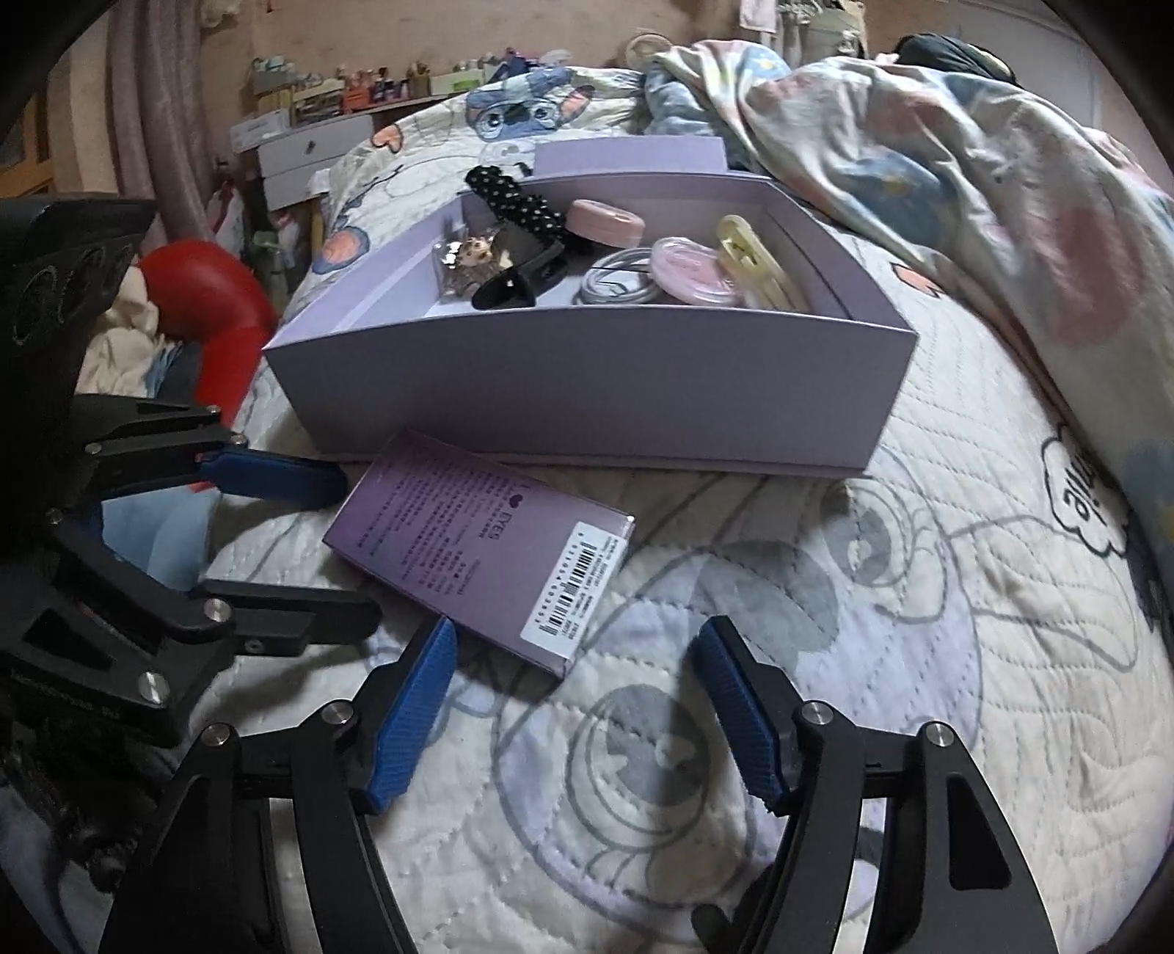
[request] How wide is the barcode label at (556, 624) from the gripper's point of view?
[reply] 1.4 cm
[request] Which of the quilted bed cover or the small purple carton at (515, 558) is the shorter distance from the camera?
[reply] the quilted bed cover
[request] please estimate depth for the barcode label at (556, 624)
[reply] 11.5 cm
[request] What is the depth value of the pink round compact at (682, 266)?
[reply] 21.0 cm
